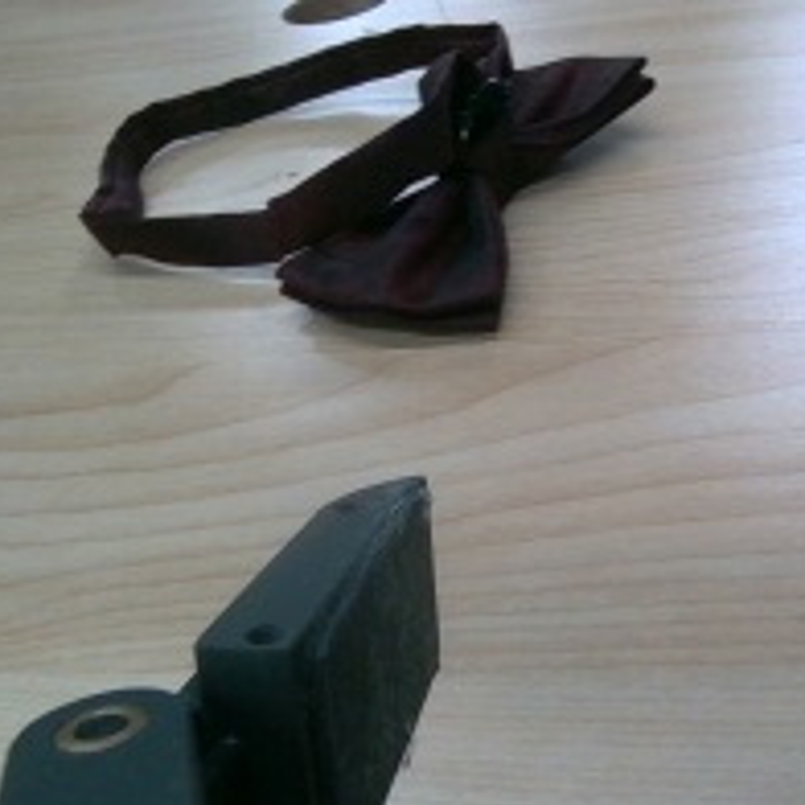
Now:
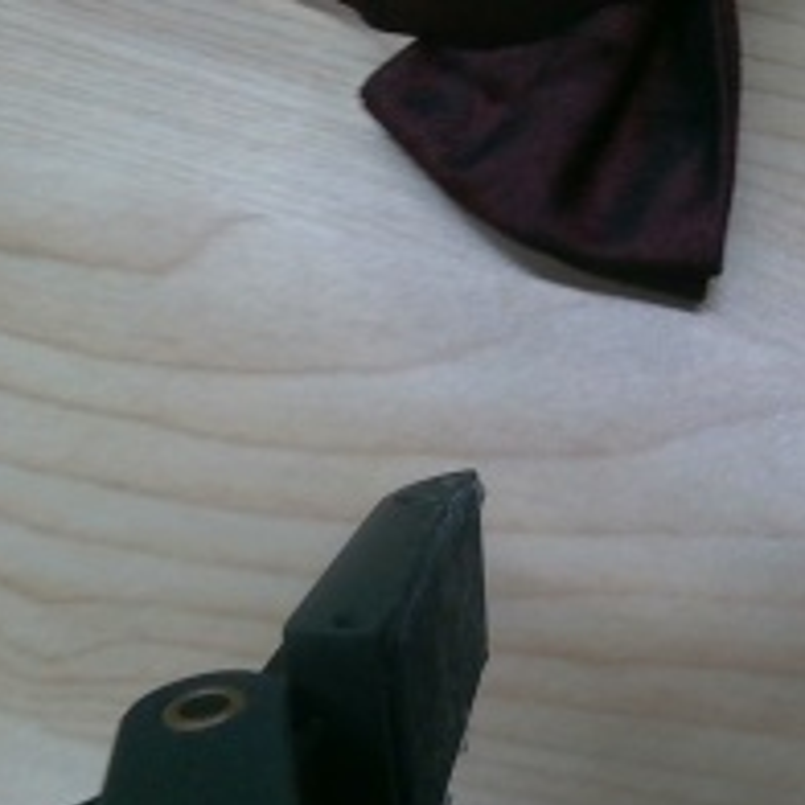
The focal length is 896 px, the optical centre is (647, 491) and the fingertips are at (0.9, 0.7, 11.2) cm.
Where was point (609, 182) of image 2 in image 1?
[426, 274]
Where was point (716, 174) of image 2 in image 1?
[491, 254]
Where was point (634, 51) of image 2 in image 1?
[442, 220]
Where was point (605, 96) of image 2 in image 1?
[424, 240]
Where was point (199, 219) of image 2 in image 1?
[170, 370]
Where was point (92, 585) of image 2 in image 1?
[46, 570]
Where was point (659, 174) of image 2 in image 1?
[457, 260]
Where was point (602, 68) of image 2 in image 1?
[421, 228]
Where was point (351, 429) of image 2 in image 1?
[261, 440]
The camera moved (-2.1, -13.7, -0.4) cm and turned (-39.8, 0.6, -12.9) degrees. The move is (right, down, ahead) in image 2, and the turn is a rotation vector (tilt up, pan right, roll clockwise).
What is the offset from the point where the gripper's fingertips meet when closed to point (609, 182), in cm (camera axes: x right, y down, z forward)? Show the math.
In image 1: (426, 274)
Lens distortion: small
With the camera's turn undone = (426, 274) rotated by (39.8, -0.6, 12.9) degrees = (459, -813)
Disparity in y = -813 − 182 = -995 px
Pixels from centre = -813 − 491 = -1304 px
Depth = (focal length × move down − pixels from centre × move ahead) / disparity = (896 × (-13.7) − (-1304) × (-0.4)) / (-995) = (-12275.2 − 521.6) / (-995) = -12796.8 / (-995) = 12.9 cm
Right of the camera = (x − centre x) × depth / focal length = (609 − 647) × 12.9 / 896 = -0.5 cm
Down from the camera = (y − centre y) × depth / focal length = (182 − 491) × 12.9 / 896 = -4.4 cm
From the fingertips = (right, down, depth) − fingertips = (-0.5, -4.4, 12.9) − (0.9, 0.7, 11.2) = (-1.4, -5.1, 1.7) cm
If I closed now, would that point be between the fingertips? no
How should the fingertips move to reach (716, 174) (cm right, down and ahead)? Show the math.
In image 1: (491, 254)
Lens distortion: small
With the camera's turn undone = (491, 254) rotated by (39.8, -0.6, 12.9) degrees = (572, -834)
Disparity in y = -834 − 174 = -1008 px
Pixels from centre = -834 − 491 = -1325 px
Depth = (focal length × move down − pixels from centre × move ahead) / disparity = (896 × (-13.7) − (-1325) × (-0.4)) / (-1008) = (-12275.2 − 530) / (-1008) = -12805.2 / (-1008) = 12.7 cm
Right of the camera = (x − centre x) × depth / focal length = (716 − 647) × 12.7 / 896 = 1.0 cm
Down from the camera = (y − centre y) × depth / focal length = (174 − 491) × 12.7 / 896 = -4.5 cm
From the fingertips = (right, down, depth) − fingertips = (1.0, -4.5, 12.7) − (0.9, 0.7, 11.2) = (0.1, -5.2, 1.5) cm
If I closed now, would that point be between the fingertips? no
